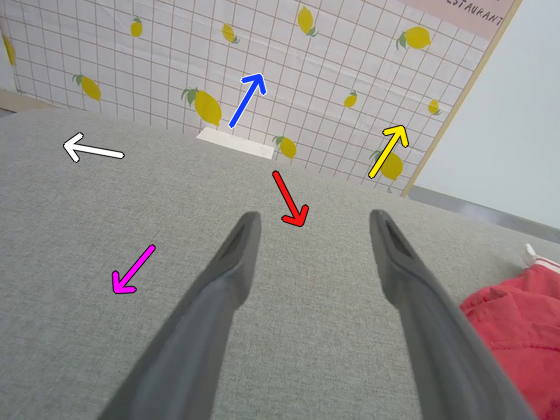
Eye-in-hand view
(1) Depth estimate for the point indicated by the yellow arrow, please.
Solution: 32.1 in.
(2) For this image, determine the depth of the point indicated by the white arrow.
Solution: About 11.7 in.
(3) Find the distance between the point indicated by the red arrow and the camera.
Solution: Roughly 10.9 in from the viewpoint.
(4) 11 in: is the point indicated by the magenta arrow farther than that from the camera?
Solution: Nope
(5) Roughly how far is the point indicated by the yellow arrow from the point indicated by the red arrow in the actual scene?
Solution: Close to 27.1 in.
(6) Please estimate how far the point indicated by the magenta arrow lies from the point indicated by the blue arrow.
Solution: 28.5 in
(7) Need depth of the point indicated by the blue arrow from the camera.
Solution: About 30.5 in from the camera.
